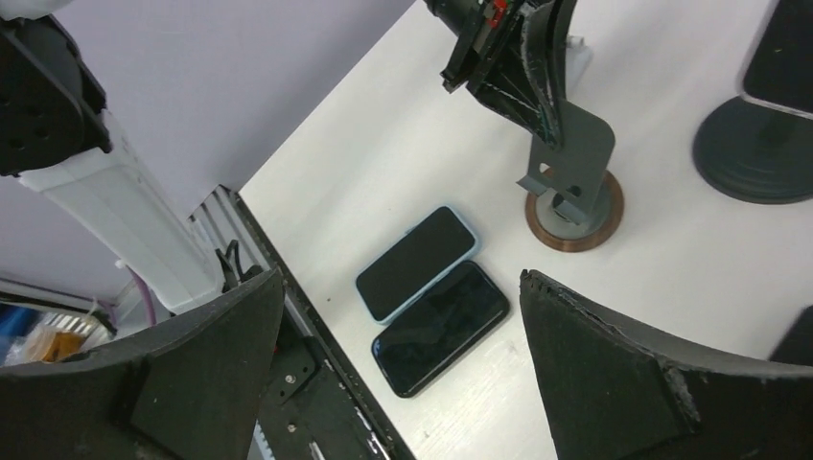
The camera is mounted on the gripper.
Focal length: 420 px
In this image, the phone near (458, 310) sits on the gripper's right.
The forward offset of the phone near (458, 310) from the gripper's fingertips along the gripper's axis is 125 millimeters.
